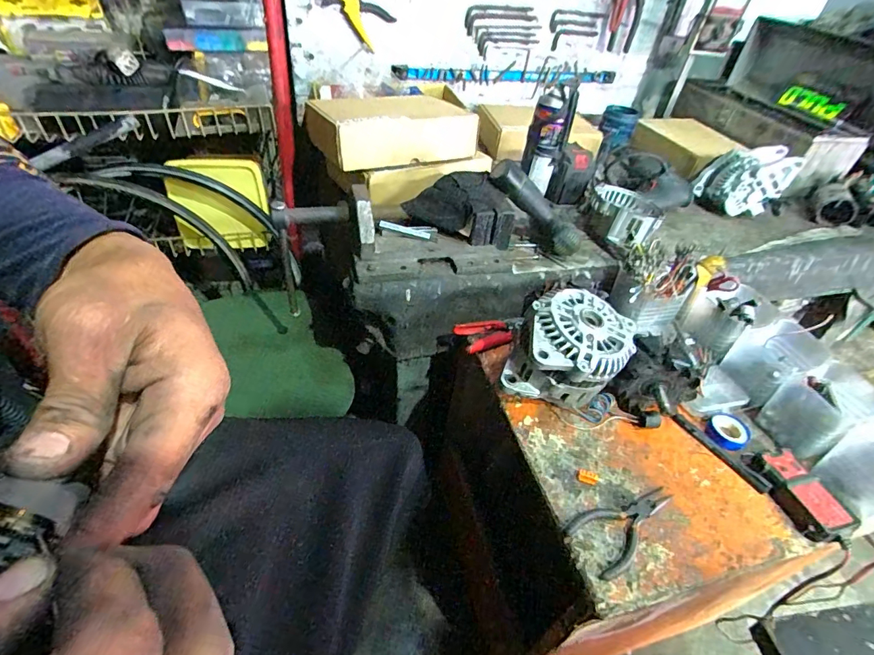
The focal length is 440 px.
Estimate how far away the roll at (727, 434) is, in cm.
61.5
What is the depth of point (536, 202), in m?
0.731
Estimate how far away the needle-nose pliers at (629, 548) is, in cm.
50.7
